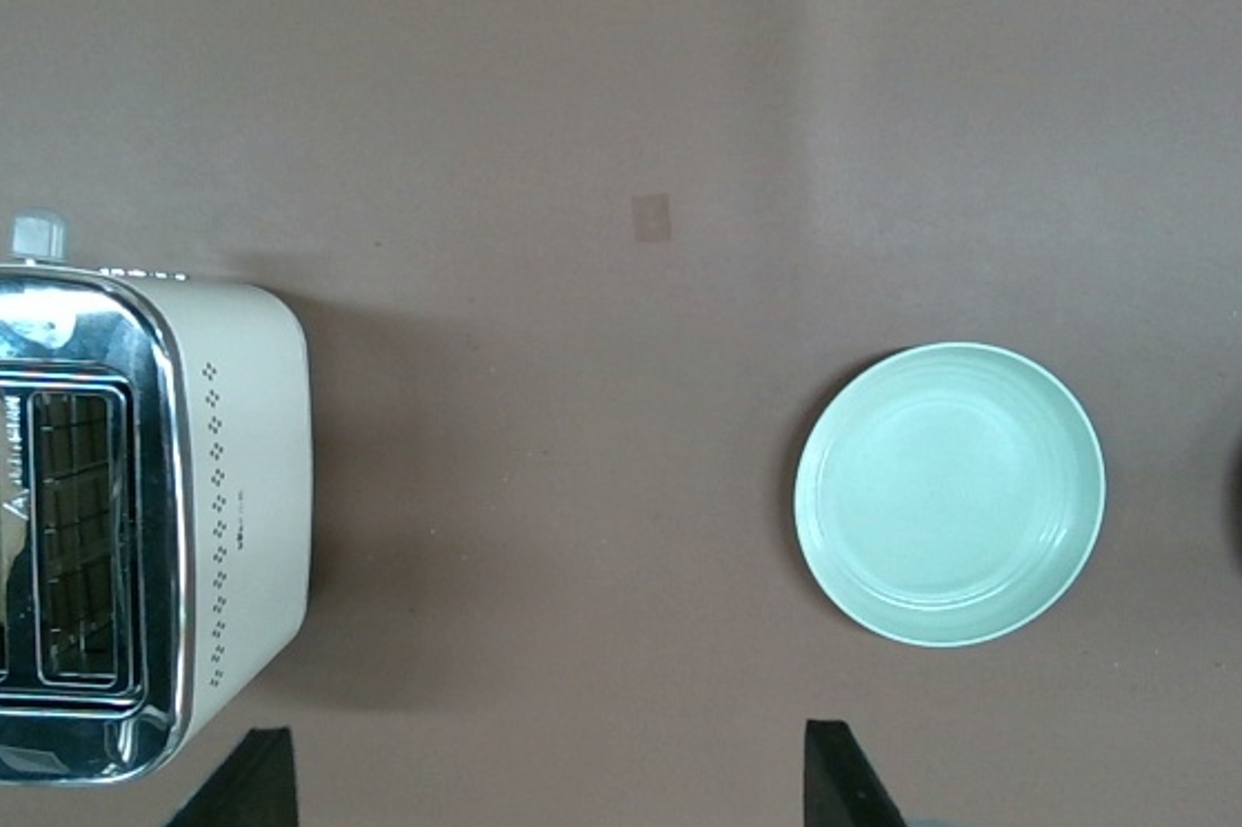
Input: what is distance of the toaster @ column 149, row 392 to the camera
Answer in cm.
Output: Around 38.6 centimeters.
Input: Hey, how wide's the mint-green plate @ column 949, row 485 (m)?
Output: Around 0.198 meters.
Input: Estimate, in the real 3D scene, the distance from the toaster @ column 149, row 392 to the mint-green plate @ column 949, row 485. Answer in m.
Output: Around 0.469 meters.
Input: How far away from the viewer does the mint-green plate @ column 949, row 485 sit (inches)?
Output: Around 22.2 inches.
